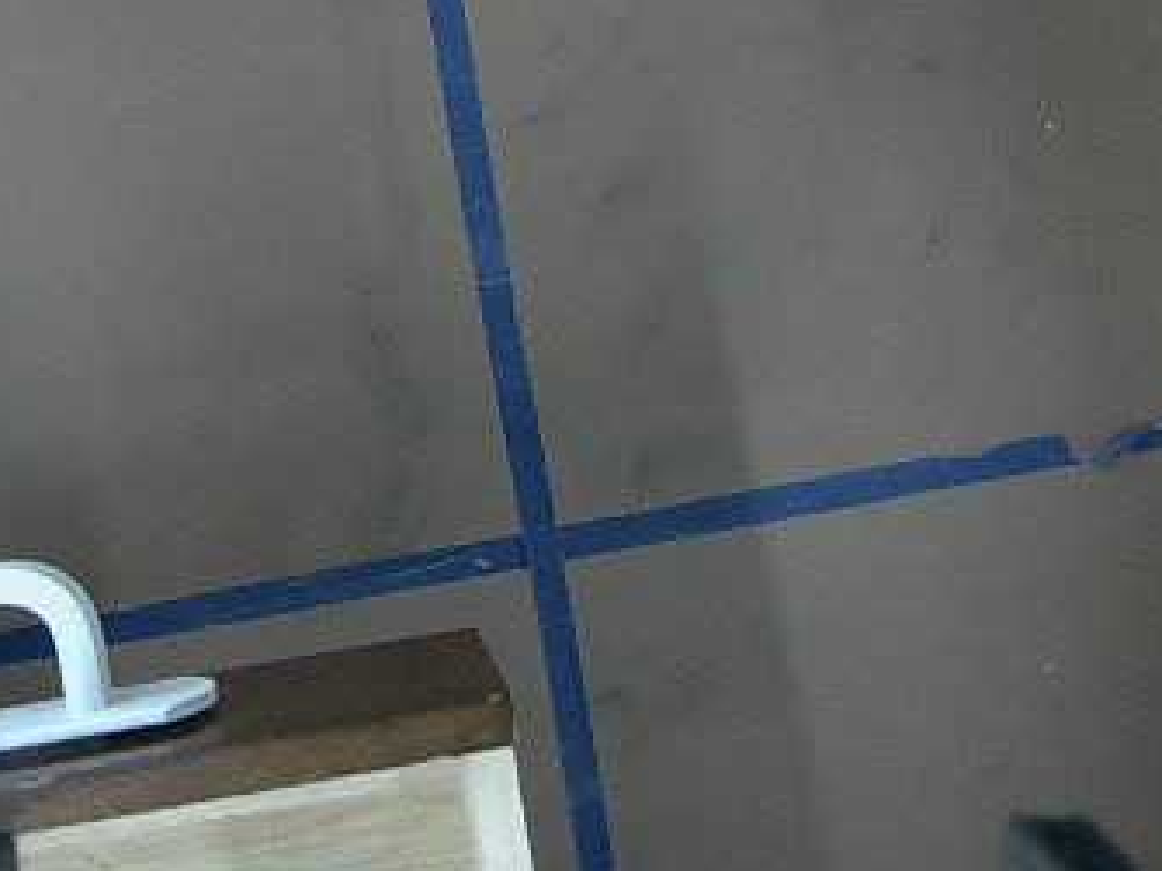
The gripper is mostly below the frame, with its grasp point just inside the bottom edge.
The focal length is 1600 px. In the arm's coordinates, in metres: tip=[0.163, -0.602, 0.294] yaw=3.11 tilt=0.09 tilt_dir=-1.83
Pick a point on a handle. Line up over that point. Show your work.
Handle: pixel (88, 709)
Going straight down, the gripper lands at: (403, 468)
Offset right in the picture ≈ -0.066 m
Offset up in the picture ≈ -0.026 m
Picture right, in the arm's axes = (cos(yaw), sin(yaw)) = (cos(3.11), sin(3.11)) = (-1.000, 0.032)
Picture up, in the arm's axes = (-sin(yaw), cos(yaw)) = (-0.032, -1.000)
Move = offset right * picture right + offset up * picture up = -0.066 * (-1.000, 0.032) + (-0.026) * (-0.032, -1.000) = (0.067, 0.024) m
New position = tip + move = (0.163, -0.602) + (0.067, 0.024) = (0.230, -0.578) m
Distance to move = sqrt(0.067^2 + 0.024^2) = 0.071 m
Lined up already (within 0.02 m)? 0.071 >= 0.02, so no
